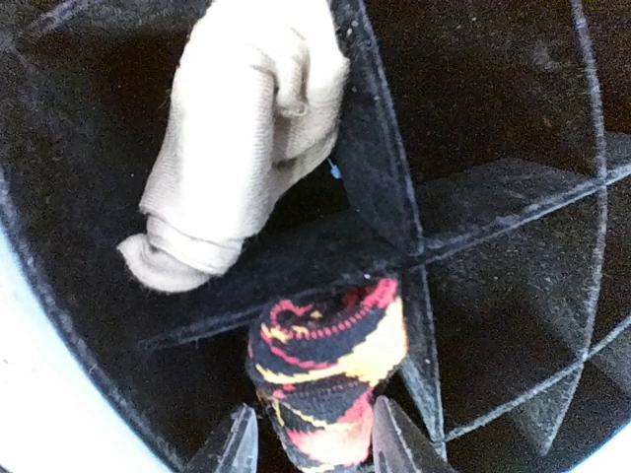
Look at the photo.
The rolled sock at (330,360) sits 7.5 centimetres from the camera.
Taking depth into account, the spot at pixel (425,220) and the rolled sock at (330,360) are 4.8 centimetres apart.
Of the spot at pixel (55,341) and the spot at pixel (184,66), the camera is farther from the spot at pixel (184,66).
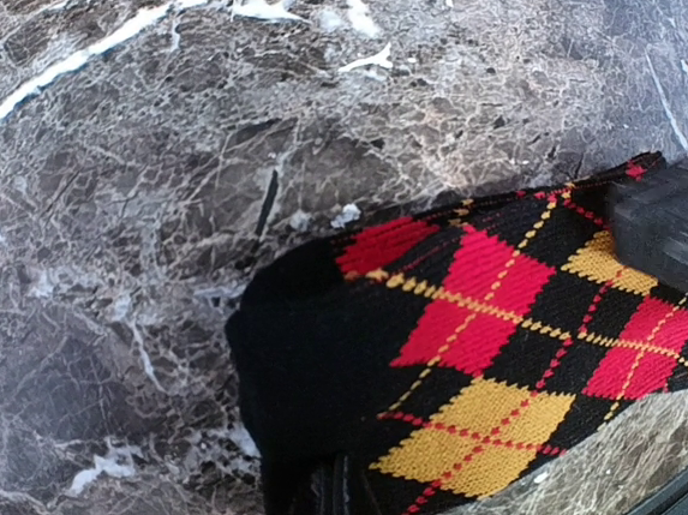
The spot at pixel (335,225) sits 10.4 centimetres from the camera.
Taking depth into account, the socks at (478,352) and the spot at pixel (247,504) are 7.5 centimetres apart.
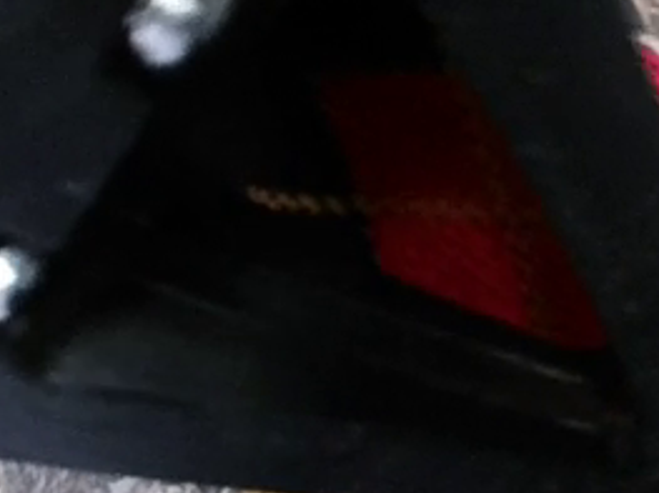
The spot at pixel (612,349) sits 6.4 centimetres from the camera.
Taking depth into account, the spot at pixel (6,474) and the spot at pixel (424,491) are 13.0 centimetres apart.
